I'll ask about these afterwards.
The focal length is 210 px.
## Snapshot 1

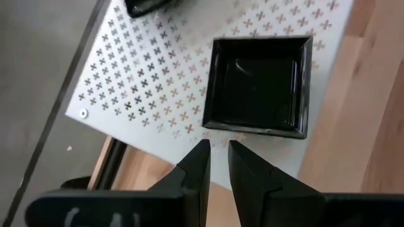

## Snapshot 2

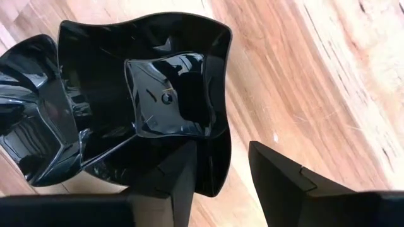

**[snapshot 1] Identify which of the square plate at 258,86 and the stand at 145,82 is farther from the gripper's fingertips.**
The stand.

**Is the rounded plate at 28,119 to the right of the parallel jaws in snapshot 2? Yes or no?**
No.

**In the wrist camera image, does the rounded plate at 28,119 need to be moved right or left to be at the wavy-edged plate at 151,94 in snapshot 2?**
Right.

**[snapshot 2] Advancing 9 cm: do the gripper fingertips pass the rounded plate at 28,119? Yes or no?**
Yes.

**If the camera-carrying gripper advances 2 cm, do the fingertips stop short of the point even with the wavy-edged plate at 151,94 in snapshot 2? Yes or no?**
Yes.

